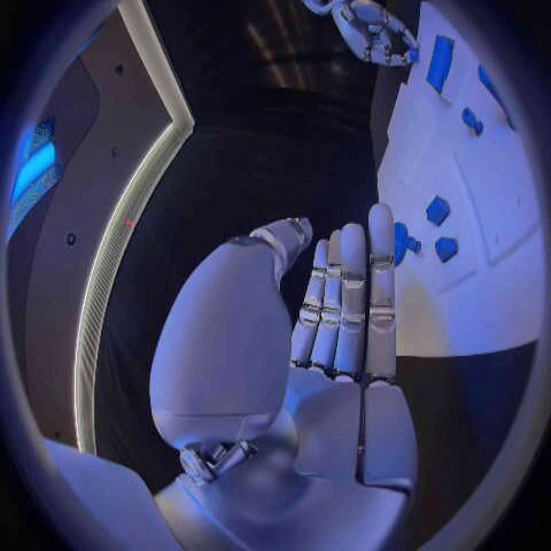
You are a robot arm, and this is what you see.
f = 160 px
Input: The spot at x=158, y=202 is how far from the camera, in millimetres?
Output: 1096 mm
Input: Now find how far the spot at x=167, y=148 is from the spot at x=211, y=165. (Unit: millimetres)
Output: 772 mm
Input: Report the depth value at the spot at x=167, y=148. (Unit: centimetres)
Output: 121 cm
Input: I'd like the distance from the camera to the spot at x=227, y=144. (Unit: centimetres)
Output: 112 cm
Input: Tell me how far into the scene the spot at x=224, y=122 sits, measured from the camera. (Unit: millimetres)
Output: 1252 mm
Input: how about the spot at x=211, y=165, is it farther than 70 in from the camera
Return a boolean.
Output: false
